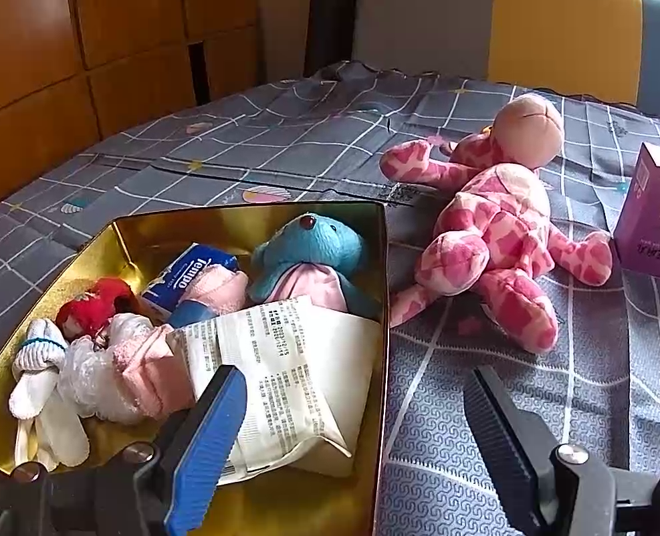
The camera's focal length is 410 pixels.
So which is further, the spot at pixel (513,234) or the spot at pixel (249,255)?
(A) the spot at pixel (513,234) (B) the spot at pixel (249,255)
B
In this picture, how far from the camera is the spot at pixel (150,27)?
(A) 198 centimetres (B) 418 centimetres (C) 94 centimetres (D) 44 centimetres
C
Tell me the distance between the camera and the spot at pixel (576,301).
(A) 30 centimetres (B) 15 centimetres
A
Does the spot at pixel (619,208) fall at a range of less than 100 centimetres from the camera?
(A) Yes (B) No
A
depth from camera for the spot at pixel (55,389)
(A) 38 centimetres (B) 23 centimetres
B
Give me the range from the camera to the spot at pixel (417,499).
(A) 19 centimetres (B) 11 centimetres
A
